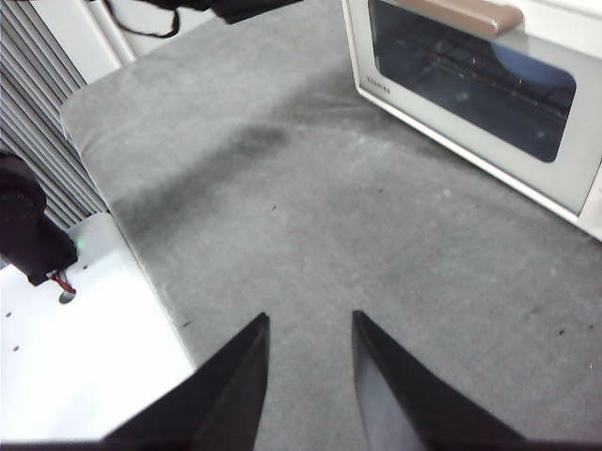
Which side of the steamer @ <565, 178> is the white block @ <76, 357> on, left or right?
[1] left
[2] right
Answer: 1
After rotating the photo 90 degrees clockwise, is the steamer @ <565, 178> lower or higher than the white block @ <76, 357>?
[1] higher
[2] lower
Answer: 2
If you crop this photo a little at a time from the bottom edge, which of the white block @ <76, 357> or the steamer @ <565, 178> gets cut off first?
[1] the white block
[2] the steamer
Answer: 1
